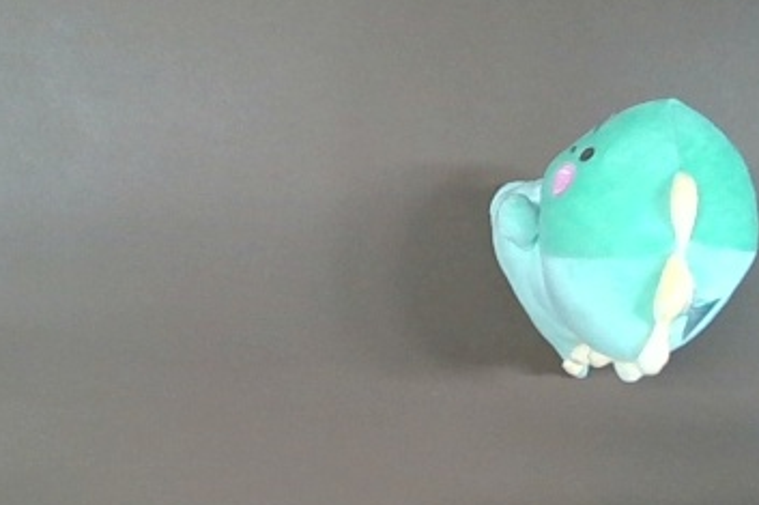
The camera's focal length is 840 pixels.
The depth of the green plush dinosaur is 15.3 inches.
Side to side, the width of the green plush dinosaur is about 4.4 inches.
